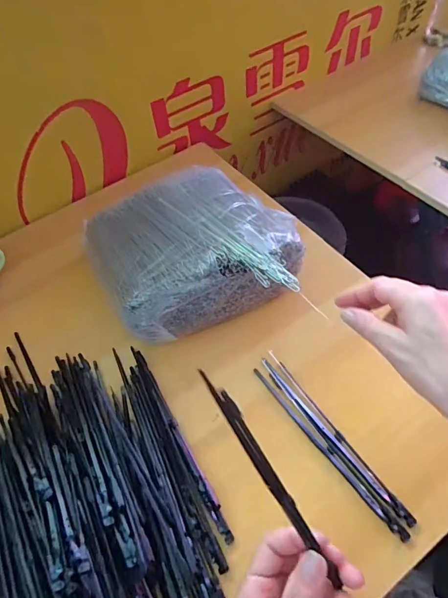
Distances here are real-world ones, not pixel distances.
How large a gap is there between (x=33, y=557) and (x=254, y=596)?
0.174 m

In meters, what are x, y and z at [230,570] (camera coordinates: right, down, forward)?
(0.005, 0.218, 0.308)

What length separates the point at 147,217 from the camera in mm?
448

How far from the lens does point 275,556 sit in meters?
0.271

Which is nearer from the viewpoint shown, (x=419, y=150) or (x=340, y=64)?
(x=419, y=150)

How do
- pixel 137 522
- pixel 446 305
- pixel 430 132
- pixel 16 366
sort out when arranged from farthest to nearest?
pixel 430 132
pixel 16 366
pixel 137 522
pixel 446 305

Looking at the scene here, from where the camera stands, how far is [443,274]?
3.611 ft

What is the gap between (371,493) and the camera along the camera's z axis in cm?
32.7

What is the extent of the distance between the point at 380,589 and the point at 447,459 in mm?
118

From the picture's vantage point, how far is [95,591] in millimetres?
282

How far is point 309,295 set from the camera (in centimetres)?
43.3

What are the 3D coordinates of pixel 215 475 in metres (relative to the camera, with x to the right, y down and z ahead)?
(-0.007, 0.159, 0.345)

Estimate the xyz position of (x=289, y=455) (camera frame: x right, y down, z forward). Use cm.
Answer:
(6.2, 14.9, 36.5)

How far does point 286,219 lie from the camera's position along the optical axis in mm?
453

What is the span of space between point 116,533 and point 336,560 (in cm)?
16.8

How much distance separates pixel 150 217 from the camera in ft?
1.468

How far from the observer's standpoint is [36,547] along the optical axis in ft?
0.997

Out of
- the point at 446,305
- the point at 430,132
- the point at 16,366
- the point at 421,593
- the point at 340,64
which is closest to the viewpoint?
the point at 446,305

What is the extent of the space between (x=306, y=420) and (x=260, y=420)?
4.4 cm

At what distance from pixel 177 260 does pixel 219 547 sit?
264mm

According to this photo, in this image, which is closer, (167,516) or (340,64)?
(167,516)

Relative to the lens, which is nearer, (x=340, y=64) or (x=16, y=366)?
(x=16, y=366)

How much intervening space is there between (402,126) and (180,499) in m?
0.669
